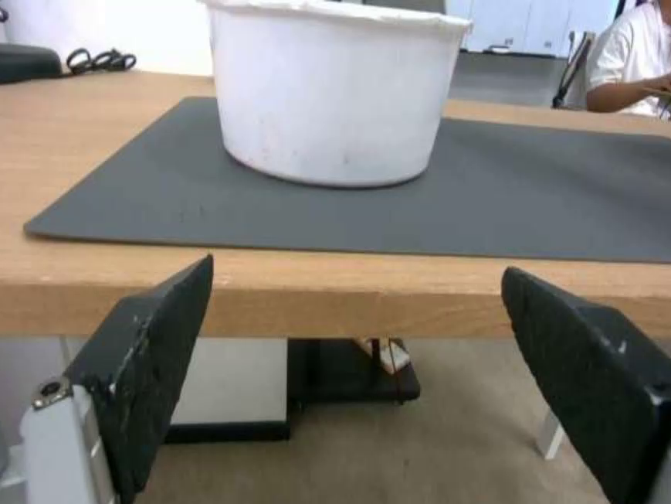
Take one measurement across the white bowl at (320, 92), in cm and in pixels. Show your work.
True size ≈ 18.5 cm
Edge pixels: (216, 80), (442, 106)
Apparent size = √((442 − 216)² + (106 − 80)²) = 227 px
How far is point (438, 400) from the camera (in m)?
1.308
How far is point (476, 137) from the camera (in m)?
0.510
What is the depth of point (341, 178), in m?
0.298
